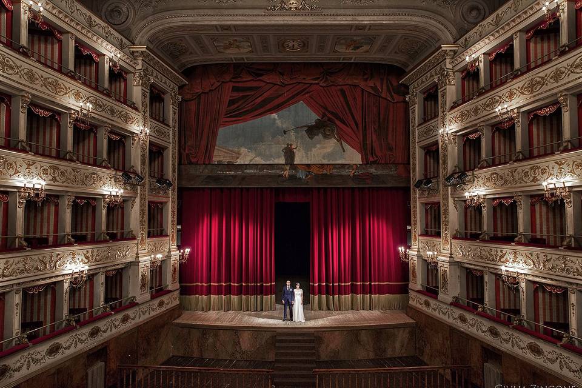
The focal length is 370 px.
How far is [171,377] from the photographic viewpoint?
11.8m

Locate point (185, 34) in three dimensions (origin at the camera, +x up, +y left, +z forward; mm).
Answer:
(5808, 3847, 13391)

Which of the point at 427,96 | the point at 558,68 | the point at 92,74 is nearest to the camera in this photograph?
the point at 558,68

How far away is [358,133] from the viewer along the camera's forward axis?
15.7 metres

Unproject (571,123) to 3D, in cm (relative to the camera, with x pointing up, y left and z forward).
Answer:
(160, -636, 834)

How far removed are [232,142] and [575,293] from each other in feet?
40.6

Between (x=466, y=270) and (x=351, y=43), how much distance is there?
30.3ft

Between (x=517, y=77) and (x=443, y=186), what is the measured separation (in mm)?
4096

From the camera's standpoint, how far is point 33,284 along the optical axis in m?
8.53

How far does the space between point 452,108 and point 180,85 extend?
35.4 feet

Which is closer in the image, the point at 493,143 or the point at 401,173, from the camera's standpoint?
the point at 493,143

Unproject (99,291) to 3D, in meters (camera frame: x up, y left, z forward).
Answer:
(-2.83, 5.54, 10.64)

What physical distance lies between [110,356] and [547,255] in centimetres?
1187

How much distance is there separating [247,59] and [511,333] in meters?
13.3

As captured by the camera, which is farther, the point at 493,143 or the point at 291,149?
the point at 291,149

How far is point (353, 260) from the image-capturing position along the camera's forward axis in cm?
1583

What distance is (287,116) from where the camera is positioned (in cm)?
1589

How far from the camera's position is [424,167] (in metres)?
14.4

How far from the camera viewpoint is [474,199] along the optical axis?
11.2m

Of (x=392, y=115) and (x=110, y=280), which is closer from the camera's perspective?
(x=110, y=280)

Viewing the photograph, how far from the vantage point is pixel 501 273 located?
398 inches

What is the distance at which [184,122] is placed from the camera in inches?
620

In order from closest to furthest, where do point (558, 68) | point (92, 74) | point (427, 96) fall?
1. point (558, 68)
2. point (92, 74)
3. point (427, 96)
